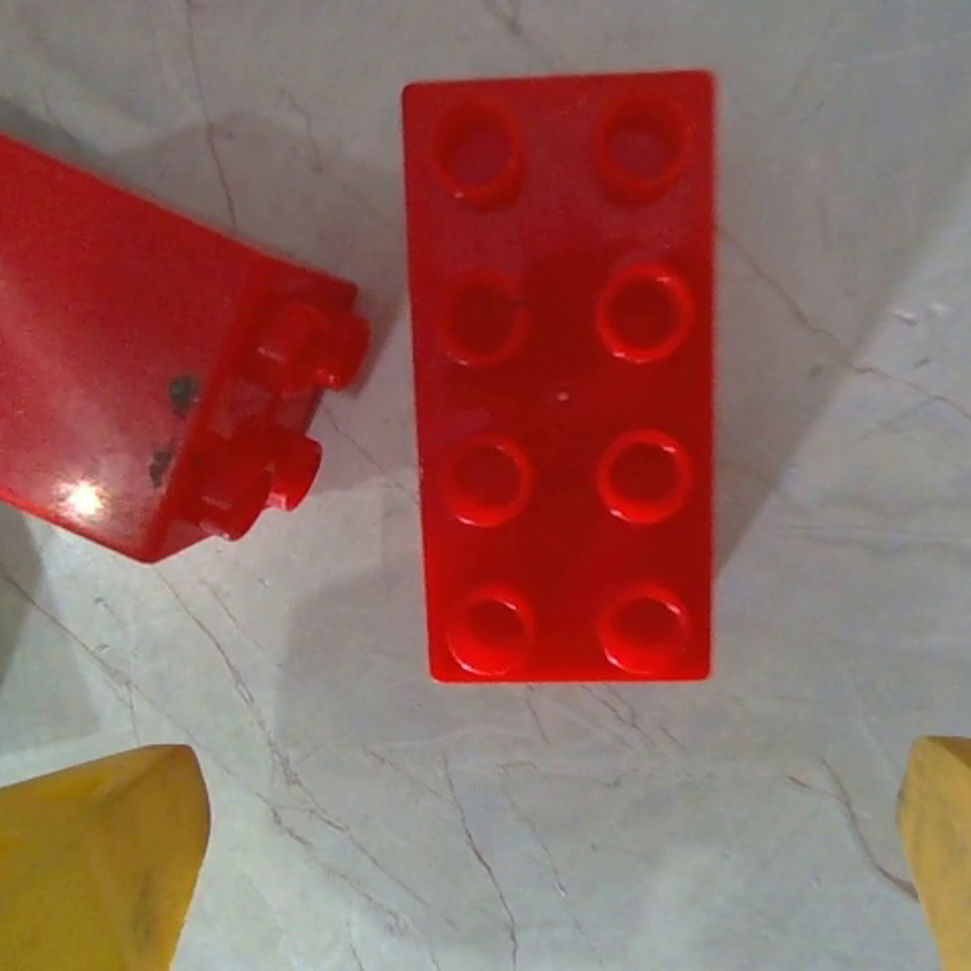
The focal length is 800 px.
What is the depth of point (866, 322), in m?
0.098
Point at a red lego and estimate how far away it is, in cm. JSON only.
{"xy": [559, 191], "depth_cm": 7.7}
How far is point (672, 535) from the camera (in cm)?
8.2
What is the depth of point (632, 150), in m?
0.077
